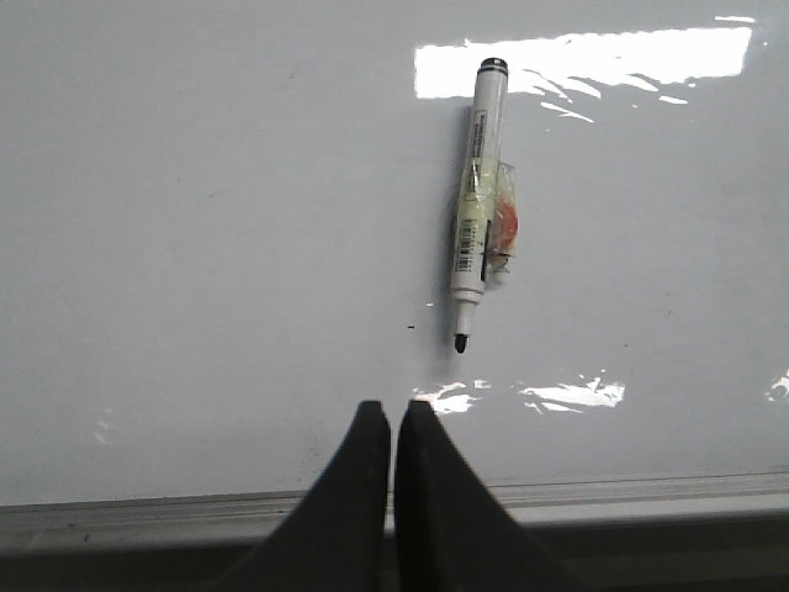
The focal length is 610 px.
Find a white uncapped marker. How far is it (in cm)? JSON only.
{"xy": [477, 199], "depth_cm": 26.3}
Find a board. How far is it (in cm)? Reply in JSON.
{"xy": [186, 247], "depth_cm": 27.7}
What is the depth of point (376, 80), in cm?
30.0
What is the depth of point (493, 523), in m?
0.075
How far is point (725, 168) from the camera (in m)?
0.299
